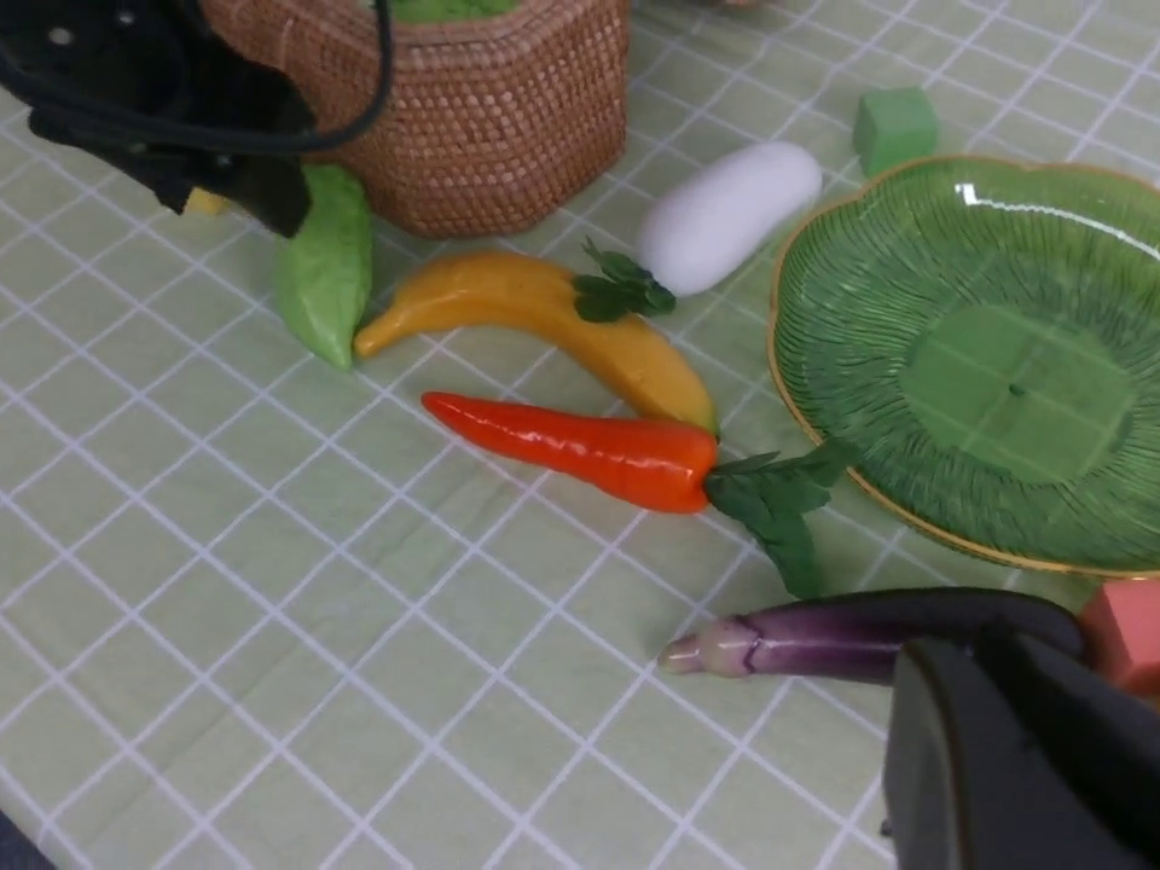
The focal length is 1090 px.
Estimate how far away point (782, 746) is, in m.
0.443
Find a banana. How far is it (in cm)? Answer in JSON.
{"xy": [483, 288], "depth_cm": 56.0}
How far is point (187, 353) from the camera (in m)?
0.578
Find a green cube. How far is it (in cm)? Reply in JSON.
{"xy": [897, 119], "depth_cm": 61.1}
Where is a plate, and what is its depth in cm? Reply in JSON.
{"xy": [1031, 330], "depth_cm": 56.0}
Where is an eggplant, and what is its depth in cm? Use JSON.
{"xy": [837, 636], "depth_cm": 43.4}
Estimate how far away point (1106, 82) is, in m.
0.671
